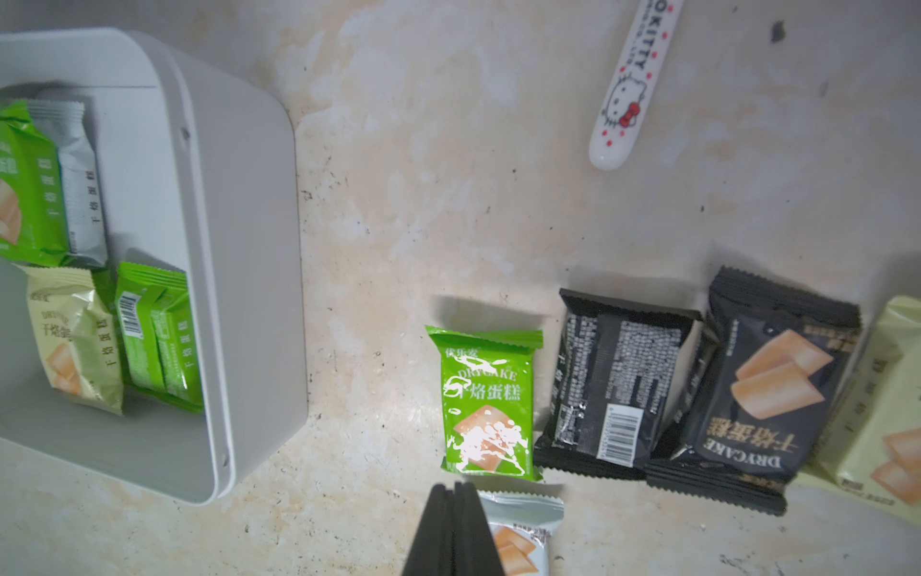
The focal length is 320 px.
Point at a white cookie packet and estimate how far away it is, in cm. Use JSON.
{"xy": [523, 517], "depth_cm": 16.5}
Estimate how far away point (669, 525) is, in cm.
15.8
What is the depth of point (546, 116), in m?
0.131
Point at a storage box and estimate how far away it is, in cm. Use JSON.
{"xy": [190, 135], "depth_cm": 11.4}
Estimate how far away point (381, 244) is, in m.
0.162
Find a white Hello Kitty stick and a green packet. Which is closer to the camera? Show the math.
White Hello Kitty stick: at (628, 94), depth ≈ 11.3 cm
Green packet: at (487, 361), depth ≈ 14.7 cm
Depths: 11.3 < 14.7
Answer: white Hello Kitty stick
